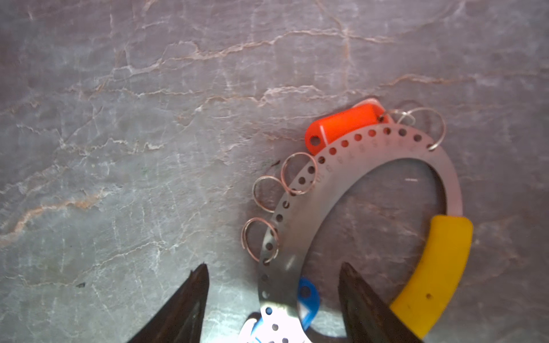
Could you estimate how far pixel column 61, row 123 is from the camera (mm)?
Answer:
The camera is 163 millimetres from pixel column 61, row 123.
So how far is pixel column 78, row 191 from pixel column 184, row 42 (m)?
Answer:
~0.137 metres
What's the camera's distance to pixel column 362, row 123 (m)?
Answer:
Around 0.114 metres.
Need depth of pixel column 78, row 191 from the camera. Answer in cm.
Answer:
Somewhere near 14.9 centimetres.
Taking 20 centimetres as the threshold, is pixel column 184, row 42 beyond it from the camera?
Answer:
No.
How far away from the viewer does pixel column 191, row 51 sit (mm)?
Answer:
Approximately 150 millimetres.
